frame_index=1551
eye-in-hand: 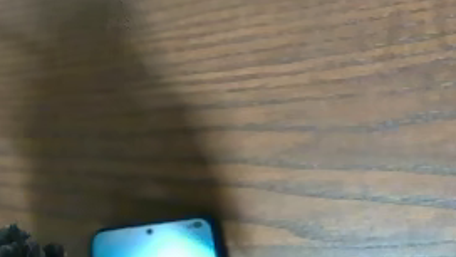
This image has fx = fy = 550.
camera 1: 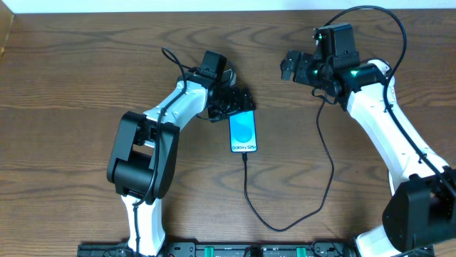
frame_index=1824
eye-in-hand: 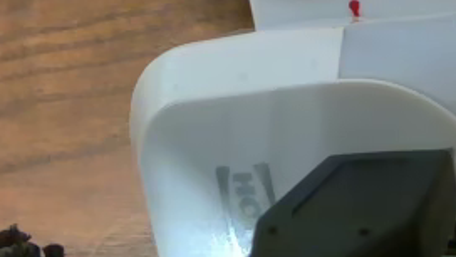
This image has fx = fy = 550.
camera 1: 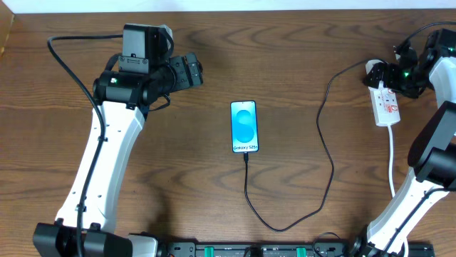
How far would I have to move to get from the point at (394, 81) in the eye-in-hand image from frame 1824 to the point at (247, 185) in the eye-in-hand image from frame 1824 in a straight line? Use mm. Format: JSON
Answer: {"answer_mm": 26}
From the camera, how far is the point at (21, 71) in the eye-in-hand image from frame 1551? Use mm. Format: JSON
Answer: {"answer_mm": 368}
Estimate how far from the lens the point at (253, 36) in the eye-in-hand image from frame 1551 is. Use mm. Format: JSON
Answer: {"answer_mm": 288}
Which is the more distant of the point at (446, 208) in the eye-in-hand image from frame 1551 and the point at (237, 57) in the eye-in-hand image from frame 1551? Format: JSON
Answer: {"answer": "point at (237, 57) in the eye-in-hand image from frame 1551"}
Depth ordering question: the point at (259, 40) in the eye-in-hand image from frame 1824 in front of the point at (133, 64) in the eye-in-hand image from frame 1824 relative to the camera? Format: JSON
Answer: {"answer": true}
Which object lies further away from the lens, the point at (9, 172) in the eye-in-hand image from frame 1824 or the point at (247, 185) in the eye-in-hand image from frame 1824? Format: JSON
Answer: {"answer": "point at (9, 172) in the eye-in-hand image from frame 1824"}
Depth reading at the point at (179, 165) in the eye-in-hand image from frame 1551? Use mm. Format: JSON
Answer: {"answer_mm": 310}
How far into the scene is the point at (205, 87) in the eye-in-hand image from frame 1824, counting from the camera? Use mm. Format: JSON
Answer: {"answer_mm": 79}
